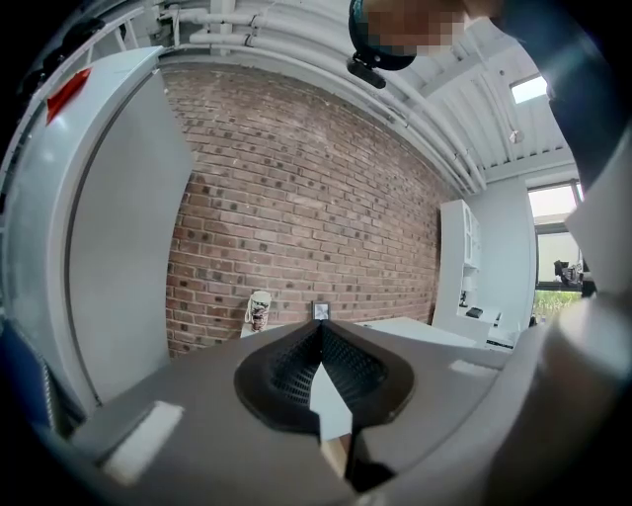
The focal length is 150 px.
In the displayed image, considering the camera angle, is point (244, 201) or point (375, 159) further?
point (375, 159)

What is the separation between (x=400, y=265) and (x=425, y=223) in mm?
560

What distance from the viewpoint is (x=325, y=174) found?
841 millimetres

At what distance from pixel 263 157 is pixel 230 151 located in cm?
17.8

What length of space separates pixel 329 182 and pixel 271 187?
1.135 ft

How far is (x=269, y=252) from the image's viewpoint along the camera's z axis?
0.713 metres

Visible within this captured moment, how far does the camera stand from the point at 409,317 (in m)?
1.128

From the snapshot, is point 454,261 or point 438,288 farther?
point 438,288

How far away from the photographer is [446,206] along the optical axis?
123.3cm

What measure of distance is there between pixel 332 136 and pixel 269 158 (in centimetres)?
47.9

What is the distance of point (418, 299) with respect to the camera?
3.854 ft

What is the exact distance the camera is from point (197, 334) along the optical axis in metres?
0.557

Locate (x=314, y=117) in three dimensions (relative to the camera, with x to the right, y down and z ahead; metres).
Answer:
(-0.021, -0.909, 0.824)

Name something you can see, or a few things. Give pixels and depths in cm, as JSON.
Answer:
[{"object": "cup", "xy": [259, 311], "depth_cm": 57.9}]

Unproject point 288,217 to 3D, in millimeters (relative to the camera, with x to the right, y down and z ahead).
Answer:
(-148, -165, 753)

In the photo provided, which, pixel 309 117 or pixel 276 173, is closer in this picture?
pixel 276 173

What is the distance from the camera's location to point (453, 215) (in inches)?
45.72

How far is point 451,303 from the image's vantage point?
3.500 ft
